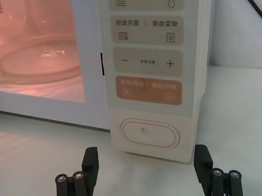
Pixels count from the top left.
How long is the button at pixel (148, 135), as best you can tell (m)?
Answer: 0.056 meters
